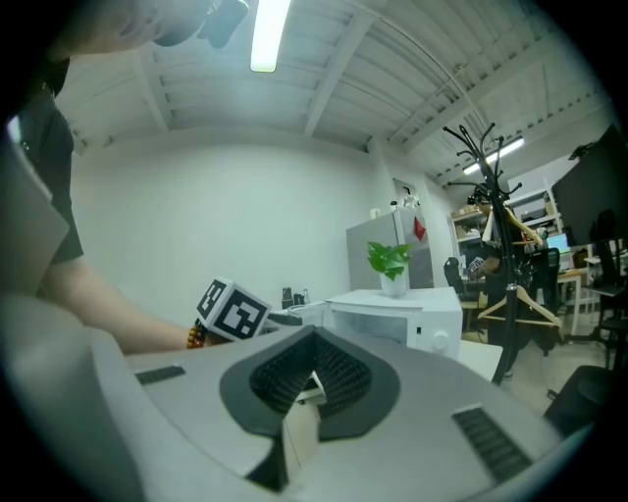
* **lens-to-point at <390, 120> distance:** 1.4m
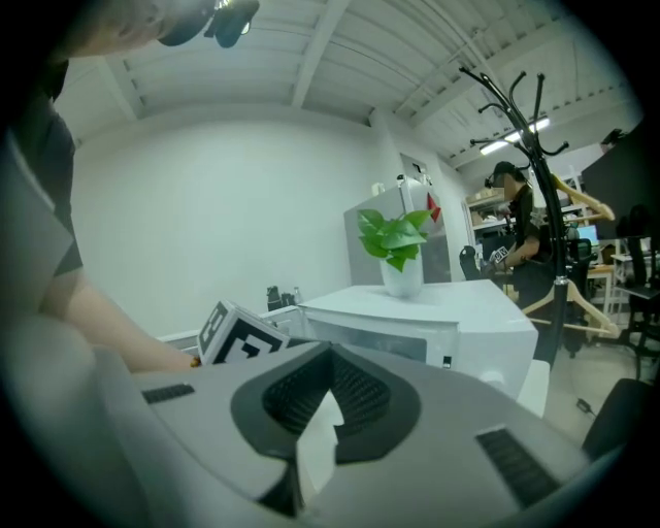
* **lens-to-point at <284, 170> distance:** 1.1m
